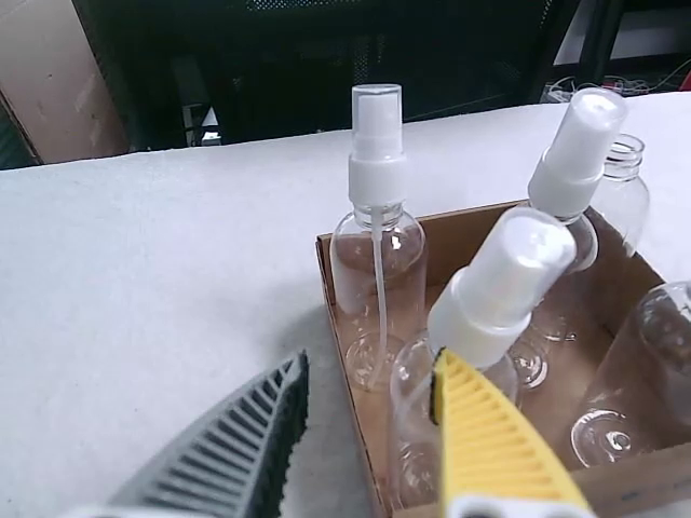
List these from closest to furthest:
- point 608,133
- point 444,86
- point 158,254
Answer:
point 608,133, point 158,254, point 444,86

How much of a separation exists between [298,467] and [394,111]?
0.17m

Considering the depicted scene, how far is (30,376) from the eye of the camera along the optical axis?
285mm

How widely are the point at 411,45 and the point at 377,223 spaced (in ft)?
1.53

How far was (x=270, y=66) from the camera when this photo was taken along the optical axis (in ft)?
1.98

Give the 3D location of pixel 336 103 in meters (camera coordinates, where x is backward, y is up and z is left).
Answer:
(-0.633, 0.204, 0.014)

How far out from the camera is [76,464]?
0.795 ft

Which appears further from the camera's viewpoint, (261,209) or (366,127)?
(261,209)

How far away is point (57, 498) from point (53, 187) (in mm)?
308

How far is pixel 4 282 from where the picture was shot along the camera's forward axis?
349 millimetres

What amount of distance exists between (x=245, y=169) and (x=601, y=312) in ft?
1.03

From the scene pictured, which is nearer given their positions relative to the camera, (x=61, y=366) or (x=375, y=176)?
(x=375, y=176)

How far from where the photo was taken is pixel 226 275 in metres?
0.34

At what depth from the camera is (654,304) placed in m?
0.17

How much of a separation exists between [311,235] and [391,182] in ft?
0.61

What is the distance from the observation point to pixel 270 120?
2.179 ft

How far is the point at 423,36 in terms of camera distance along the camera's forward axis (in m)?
0.59

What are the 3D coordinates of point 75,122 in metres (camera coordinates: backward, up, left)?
(-1.191, 0.336, 0.664)

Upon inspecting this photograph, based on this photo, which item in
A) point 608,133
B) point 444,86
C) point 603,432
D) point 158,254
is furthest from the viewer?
point 444,86

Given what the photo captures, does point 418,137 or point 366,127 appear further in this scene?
point 418,137

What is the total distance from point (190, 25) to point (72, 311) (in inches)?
15.69

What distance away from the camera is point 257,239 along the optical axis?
1.215 feet

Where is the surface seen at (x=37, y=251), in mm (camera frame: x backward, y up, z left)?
(-373, 6, 237)
